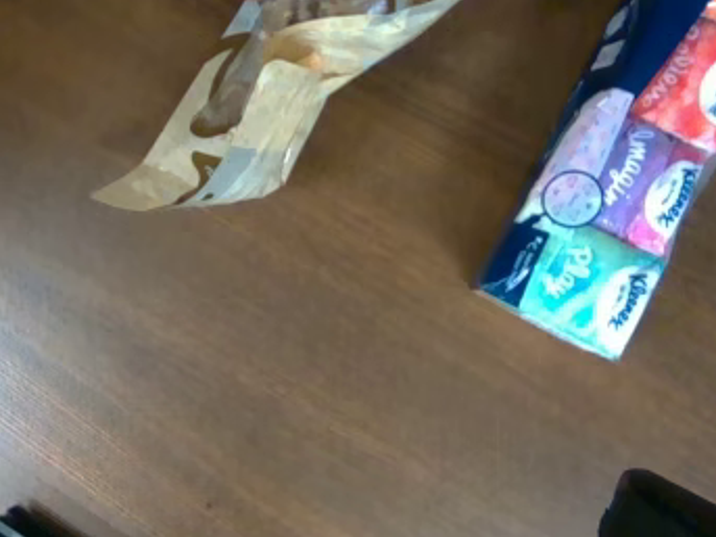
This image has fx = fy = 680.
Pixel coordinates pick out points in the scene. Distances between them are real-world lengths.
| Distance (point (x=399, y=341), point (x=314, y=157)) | 117 mm |
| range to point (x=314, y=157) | 397 mm |
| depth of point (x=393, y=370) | 397 mm |
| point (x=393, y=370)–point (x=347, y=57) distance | 176 mm |
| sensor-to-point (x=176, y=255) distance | 398 mm |
